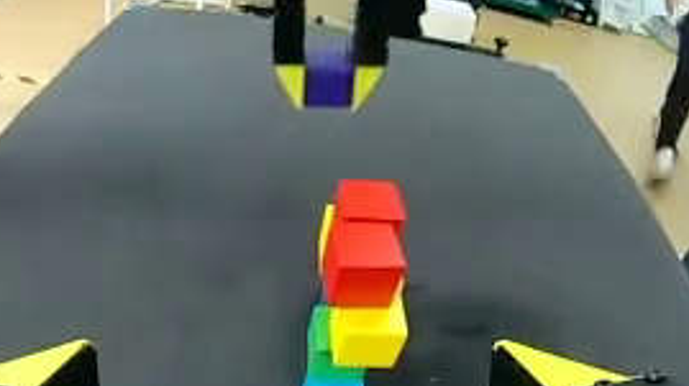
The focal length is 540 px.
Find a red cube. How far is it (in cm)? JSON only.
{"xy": [362, 249], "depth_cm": 24.0}
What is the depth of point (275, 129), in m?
0.536
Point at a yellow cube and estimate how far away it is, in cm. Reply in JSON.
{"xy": [367, 333], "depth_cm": 23.9}
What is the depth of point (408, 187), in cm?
48.8
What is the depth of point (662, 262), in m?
0.440
